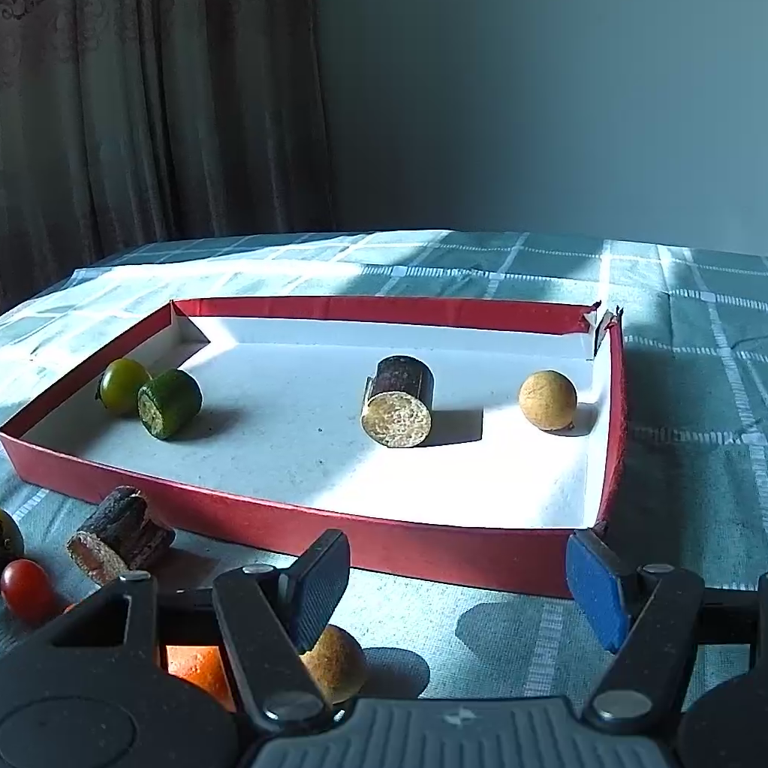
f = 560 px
(1) What does the small brown longan seen at (546,396) measure across?
Solution: Somewhere near 2.8 cm.
(2) the depth at the small brown longan seen at (546,396)?
Solution: Roughly 26.9 cm from the viewpoint.
(3) In this picture, how far from the camera is the red cherry tomato?
Solution: The red cherry tomato sits about 17.0 cm away.
(4) i need the depth for the red-rimmed white tray
Solution: 27.0 cm or so.
(5) Roughly how far is the small brown longan seen at (546,396) from the red-rimmed white tray seen at (278,463) in the actual scene?
Solution: I get 13.6 cm.
